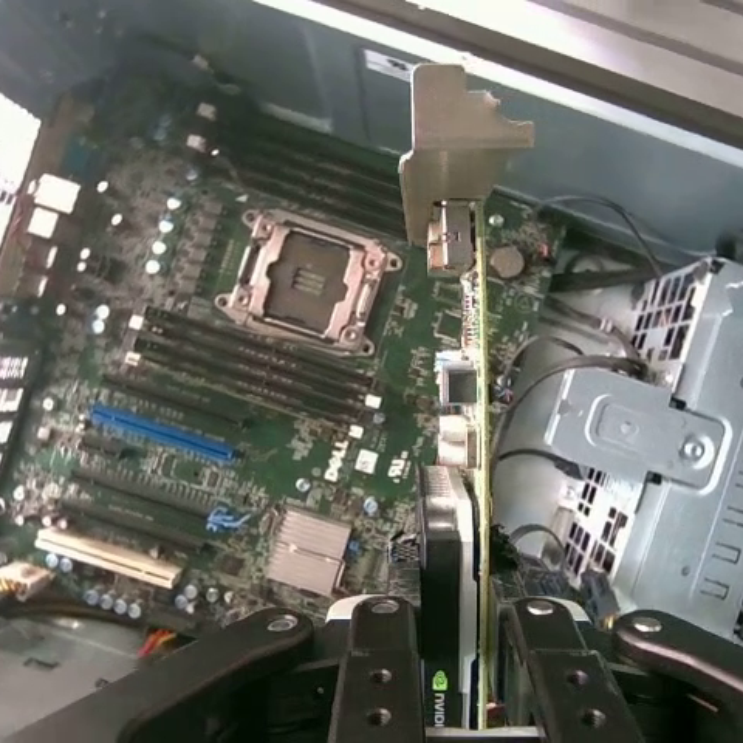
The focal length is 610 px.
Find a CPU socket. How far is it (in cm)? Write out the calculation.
Pixel: (308, 274)
Edges: (243, 262), (371, 303)
Size in pixels = sqrt((371 - 243)^2 + (303 - 262)^2) = 134 px
Real size: about 8.3 cm
Depth = focal length * real size / size in pixels = 610 * 8.3 / 134 = 37.8 cm
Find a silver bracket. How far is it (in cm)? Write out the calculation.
Pixel: (615, 424)
Edges: (554, 406), (716, 456)
Size in pixels = sqrt((716 - 554)^2 + (456 - 406)^2) = 170 px
Real size: about 8.7 cm
Depth = focal length * real size / size in pixels = 610 * 8.7 / 170 = 31.2 cm
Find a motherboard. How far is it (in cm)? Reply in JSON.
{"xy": [232, 424], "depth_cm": 37.2}
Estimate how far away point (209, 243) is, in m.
0.375
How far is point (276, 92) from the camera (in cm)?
35.4
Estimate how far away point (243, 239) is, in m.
0.378
